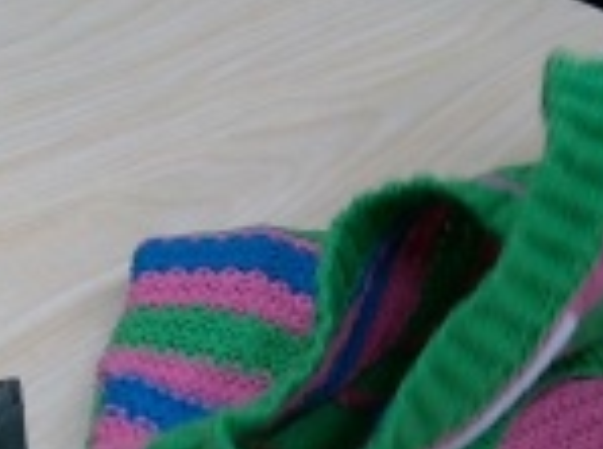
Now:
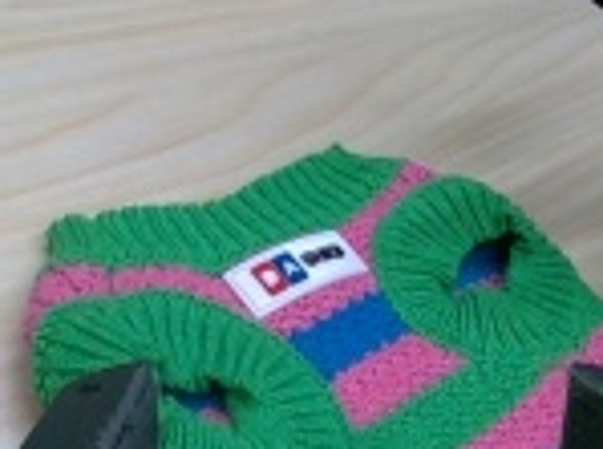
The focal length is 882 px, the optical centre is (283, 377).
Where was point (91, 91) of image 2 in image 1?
out of view
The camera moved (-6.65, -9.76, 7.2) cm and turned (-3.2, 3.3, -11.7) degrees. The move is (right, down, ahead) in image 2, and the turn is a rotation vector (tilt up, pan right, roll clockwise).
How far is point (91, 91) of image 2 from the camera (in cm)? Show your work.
In image 1: out of view, so can't triangulate
Depth ≈ 24.4 cm
